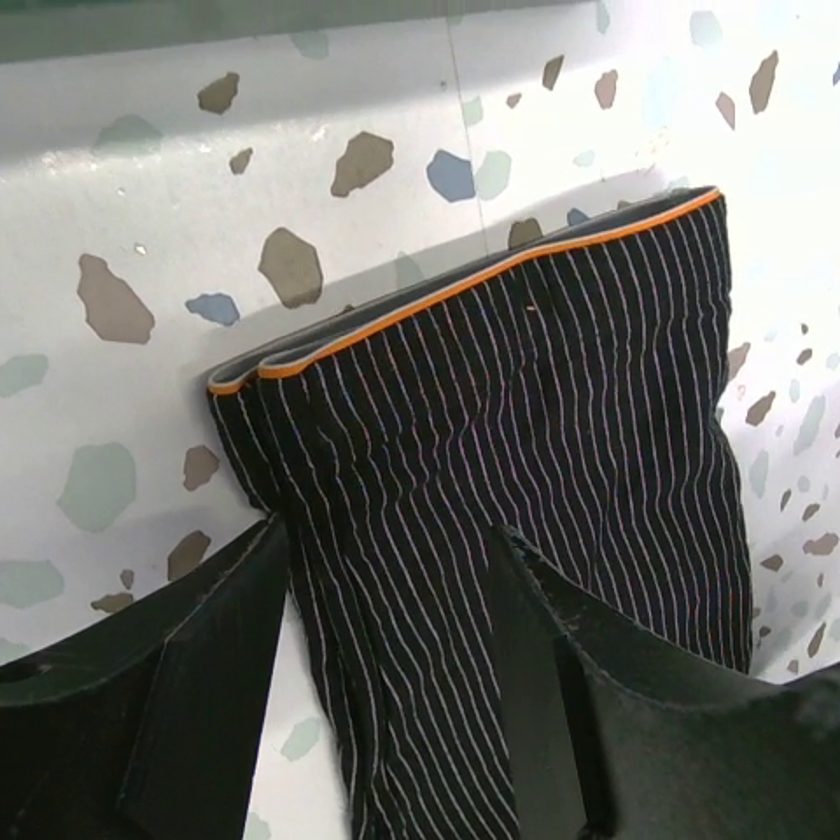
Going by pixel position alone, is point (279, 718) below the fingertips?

Yes.

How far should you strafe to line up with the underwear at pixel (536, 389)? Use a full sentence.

The off-center distance of the underwear at pixel (536, 389) from the gripper centerline is 4.2 centimetres to the right.

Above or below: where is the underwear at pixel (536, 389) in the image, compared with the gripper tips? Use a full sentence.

The underwear at pixel (536, 389) appears above the gripper tips in the image.

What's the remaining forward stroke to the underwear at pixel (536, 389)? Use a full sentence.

Only counting the approach direction, the underwear at pixel (536, 389) is forward of the fingertip plane by 6.1 centimetres.

